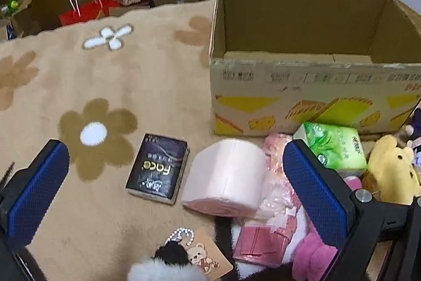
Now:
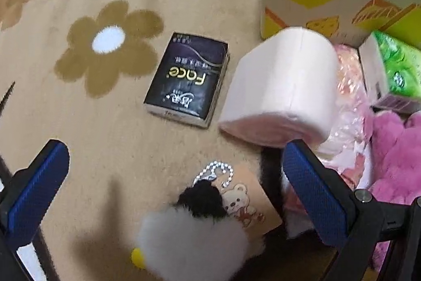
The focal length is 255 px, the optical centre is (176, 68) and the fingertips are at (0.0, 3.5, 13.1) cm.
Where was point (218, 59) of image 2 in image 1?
[180, 154]
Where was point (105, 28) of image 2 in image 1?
[90, 123]
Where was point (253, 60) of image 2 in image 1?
[201, 161]
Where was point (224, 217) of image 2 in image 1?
[189, 265]
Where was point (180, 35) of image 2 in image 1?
[151, 136]
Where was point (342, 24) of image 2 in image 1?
[277, 120]
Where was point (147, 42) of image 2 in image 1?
[125, 138]
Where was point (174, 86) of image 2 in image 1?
[148, 176]
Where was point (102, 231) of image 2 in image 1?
[98, 278]
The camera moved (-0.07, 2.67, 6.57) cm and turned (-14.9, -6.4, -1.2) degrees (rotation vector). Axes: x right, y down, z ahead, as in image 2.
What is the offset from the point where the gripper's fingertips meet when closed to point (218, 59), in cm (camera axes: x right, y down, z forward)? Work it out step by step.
Match in image 1: (180, 154)
Lens distortion: too large to triangulate
Depth ≈ 18.2 cm
Right of the camera = (x − centre x) × depth ÷ focal length = (218 − 176) × 18.2 ÷ 255 = 3.0 cm
Down from the camera = (y − centre y) × depth ÷ focal length = (59 − 68) × 18.2 ÷ 255 = -0.6 cm
From the fingertips = (right, down, depth) − fingertips = (3.0, -0.6, 18.2) − (0.0, 3.5, 13.1) = (3.0, -4.1, 5.1) cm
If I closed now, would that point be between the fingertips? no
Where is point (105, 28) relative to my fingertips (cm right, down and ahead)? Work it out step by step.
Match in image 1: (90, 123)
Lens distortion: too large to triangulate
Depth ≈ 25.2 cm
Right of the camera ≈ -7.3 cm
Down from the camera ≈ -4.1 cm
From the fingertips = (right, down, depth) − fingertips = (-7.3, -4.1, 25.2) − (0.0, 3.5, 13.1) = (-7.3, -7.6, 12.1) cm
If I closed now, would that point be between the fingertips? no
